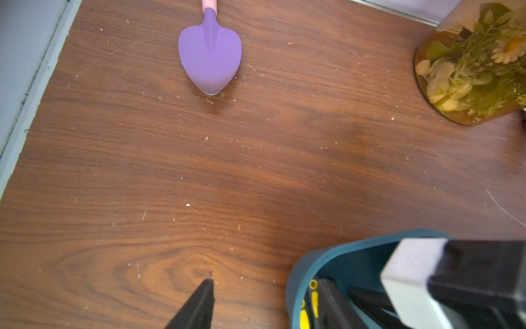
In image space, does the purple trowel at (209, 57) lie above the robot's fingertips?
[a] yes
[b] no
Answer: [a]
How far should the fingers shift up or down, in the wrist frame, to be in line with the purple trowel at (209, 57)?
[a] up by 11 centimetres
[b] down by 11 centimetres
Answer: [a]
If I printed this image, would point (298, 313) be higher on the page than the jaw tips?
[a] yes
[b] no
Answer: [b]
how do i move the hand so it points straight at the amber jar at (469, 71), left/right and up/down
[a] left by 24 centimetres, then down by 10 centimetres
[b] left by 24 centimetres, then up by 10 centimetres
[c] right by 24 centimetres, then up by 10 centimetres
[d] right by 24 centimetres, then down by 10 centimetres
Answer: [c]
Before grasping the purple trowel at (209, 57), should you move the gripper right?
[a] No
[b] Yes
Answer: [a]
